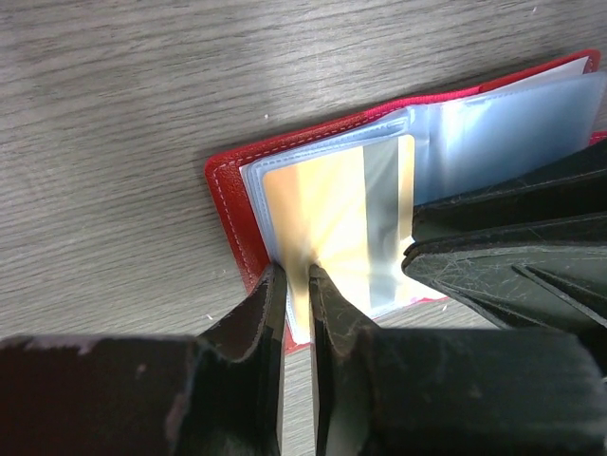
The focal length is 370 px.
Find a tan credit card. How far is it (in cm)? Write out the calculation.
Position in the image: (340, 206)
Opposite edges: (280, 253), (411, 228)
Size in pixels = √((411 - 280)² + (253 - 228)²) = 133 px
Physical size ≈ 5.3 cm
Distance from the camera = focal length · physical size / size in pixels = 370 · 5.3 / 133 = 14.7 cm
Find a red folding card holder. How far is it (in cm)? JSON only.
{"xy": [222, 168], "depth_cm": 12.4}
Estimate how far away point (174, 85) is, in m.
0.11
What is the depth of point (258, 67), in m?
0.11
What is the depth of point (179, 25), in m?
0.10
